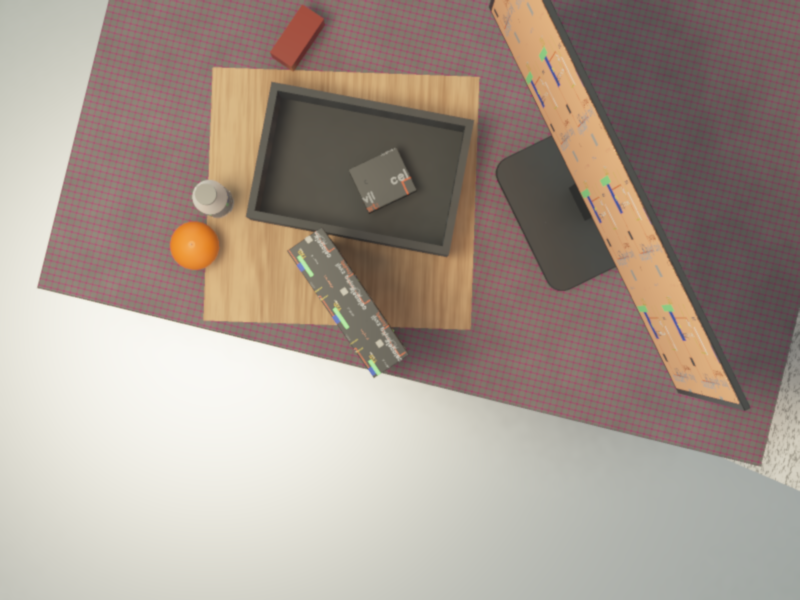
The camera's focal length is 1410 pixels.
**Which is closer to the camera if you compare the monitor at <602, 198> and pixel <438, 140>?**
The monitor at <602, 198>

**Which is closer to the camera if you compare pixel <674, 452> and the box at <382, 180>?**
The box at <382, 180>

**Which is closer to the camera if you compare pixel <532, 225> and pixel <559, 70>?**
Pixel <559, 70>

**What is the depth value of the block at <297, 38>? Use metres.**
2.08 meters

